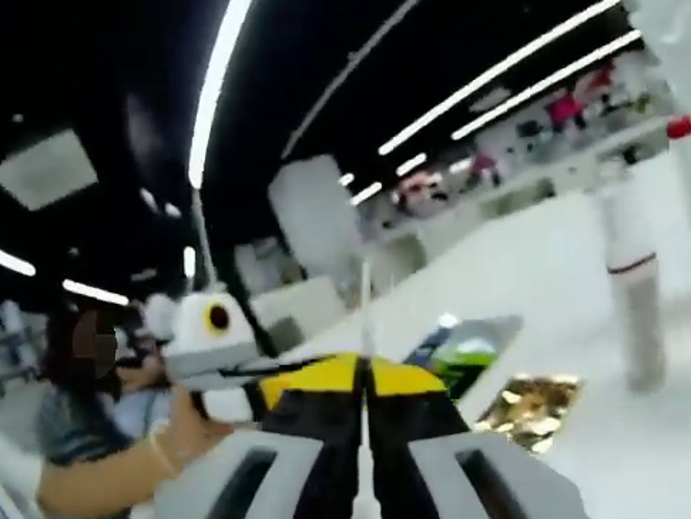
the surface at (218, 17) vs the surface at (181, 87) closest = The surface at (218, 17).
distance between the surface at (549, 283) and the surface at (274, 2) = 2.65 m.
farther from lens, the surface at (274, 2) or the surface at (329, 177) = The surface at (329, 177).
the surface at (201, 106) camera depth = 2.24 m.
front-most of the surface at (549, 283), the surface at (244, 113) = The surface at (549, 283).
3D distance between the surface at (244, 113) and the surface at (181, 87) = 1.10 m.
